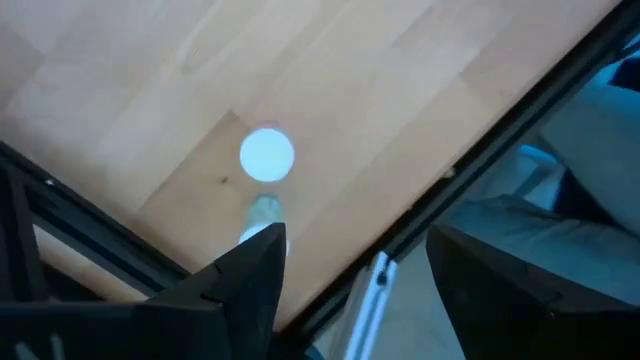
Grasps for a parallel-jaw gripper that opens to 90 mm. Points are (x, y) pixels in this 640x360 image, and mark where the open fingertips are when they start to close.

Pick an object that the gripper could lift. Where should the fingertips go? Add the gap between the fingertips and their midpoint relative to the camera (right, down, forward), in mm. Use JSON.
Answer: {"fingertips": [[224, 141], [307, 148]], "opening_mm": 47, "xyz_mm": [-32, -22, 186]}

